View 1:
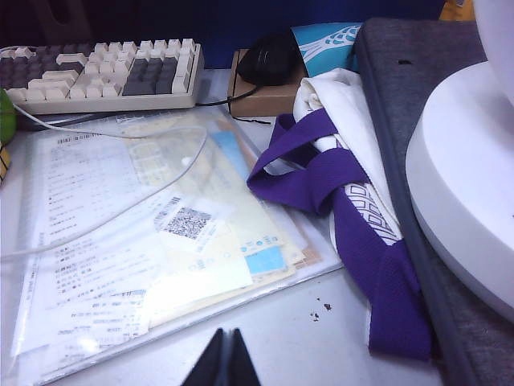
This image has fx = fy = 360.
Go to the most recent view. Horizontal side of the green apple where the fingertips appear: right
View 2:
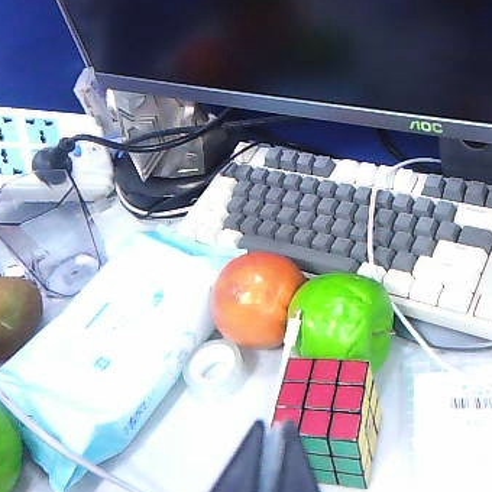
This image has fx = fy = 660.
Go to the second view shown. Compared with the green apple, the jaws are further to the left in the image.
